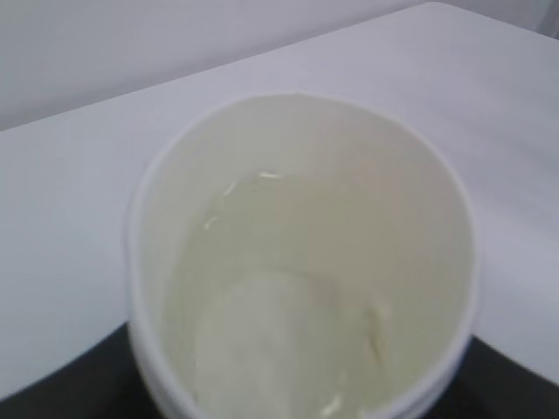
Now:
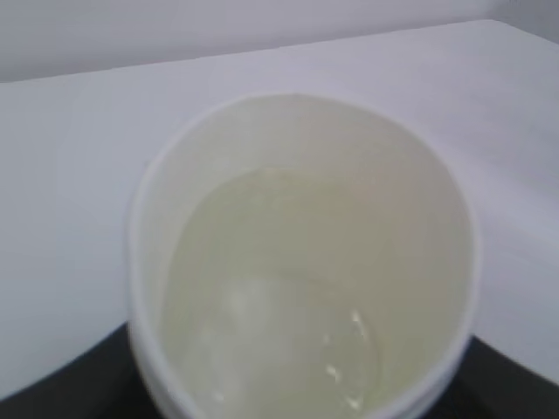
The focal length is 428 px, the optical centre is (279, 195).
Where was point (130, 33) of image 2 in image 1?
[46, 85]
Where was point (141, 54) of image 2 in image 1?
[62, 102]
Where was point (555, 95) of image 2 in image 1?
[490, 81]
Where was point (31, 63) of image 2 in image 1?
out of view
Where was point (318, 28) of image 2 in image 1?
[249, 43]
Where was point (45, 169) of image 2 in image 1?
out of view
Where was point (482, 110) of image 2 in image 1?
[417, 111]
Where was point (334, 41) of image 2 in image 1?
[268, 53]
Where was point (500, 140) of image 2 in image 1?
[433, 144]
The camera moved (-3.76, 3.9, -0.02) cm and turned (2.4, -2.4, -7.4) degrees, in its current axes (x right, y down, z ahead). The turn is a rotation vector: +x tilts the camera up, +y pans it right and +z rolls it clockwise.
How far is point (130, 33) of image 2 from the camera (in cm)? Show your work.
Match in image 1: (46, 85)
Lens distortion: small
Without the rotation = (46, 85) rotated by (-2.4, 2.4, 7.4) degrees = (85, 79)
Shift in y = 79 − 33 = 46 px
Pixels from centre = 79 − 195 = -116 px
Depth = (focal length × move down − pixels from centre × move ahead) / shift = (428 × 3.9 − (-116) × (-0.02)) / 46 = (1669.2 − 2.32) / 46 = 1666.88 / 46 = 36.2 cm
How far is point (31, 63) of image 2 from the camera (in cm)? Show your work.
Match in image 1: out of view, so can't triangulate
Depth by eye ≈ 33.5 cm
